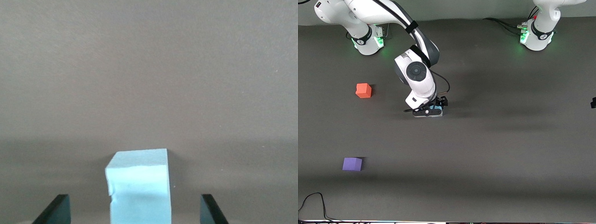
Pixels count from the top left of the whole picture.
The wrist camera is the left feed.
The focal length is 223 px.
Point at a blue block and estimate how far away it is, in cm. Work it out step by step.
Position in the image: (138, 189)
Edges: (108, 191), (170, 187)
Size in the image = √((170 - 108)² + (191 - 187)²) = 62 px
Actual size ≈ 5.4 cm
Depth = focal length · actual size / size in the image = 223 · 5.4 / 62 = 19.4 cm
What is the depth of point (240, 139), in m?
0.252
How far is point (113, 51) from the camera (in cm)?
24.2
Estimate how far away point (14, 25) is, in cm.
24.1
